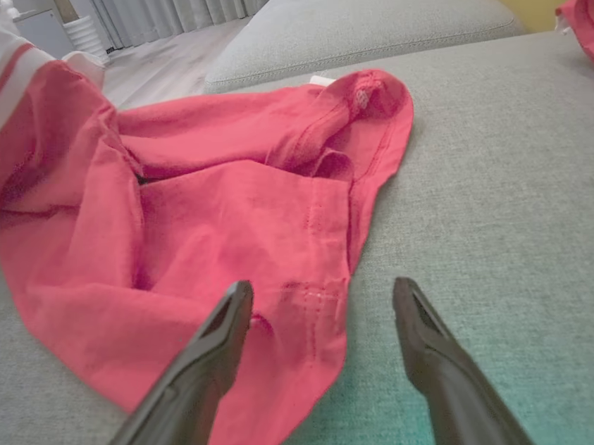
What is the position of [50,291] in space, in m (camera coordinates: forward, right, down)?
(0.148, -0.104, 0.029)

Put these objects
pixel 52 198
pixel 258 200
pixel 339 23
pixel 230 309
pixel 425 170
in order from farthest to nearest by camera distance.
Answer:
1. pixel 339 23
2. pixel 52 198
3. pixel 425 170
4. pixel 258 200
5. pixel 230 309

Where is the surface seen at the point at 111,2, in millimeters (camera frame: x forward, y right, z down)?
(3438, -1688, -2004)

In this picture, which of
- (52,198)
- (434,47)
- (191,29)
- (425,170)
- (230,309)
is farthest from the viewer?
(191,29)

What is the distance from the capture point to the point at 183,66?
7.852ft

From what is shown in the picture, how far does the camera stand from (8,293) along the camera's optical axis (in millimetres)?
196

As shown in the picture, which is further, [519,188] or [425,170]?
[425,170]

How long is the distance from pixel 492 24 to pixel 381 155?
502 millimetres

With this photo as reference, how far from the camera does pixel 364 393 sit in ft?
0.374

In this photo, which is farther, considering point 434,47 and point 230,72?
point 230,72

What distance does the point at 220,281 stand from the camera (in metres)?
0.150

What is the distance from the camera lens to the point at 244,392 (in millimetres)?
115

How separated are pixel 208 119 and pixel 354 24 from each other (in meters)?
0.450

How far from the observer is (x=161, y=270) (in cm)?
16.7

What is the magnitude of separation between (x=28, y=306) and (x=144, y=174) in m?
0.092

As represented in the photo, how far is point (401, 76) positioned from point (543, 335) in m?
0.251

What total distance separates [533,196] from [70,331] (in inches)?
8.27

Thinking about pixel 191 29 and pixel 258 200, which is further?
pixel 191 29

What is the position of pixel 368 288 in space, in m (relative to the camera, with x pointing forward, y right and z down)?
(0.143, 0.030, 0.028)

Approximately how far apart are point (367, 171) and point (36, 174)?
21.3 centimetres

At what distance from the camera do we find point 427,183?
0.180 m

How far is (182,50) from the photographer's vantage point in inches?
111.13

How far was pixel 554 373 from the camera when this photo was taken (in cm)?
10.3
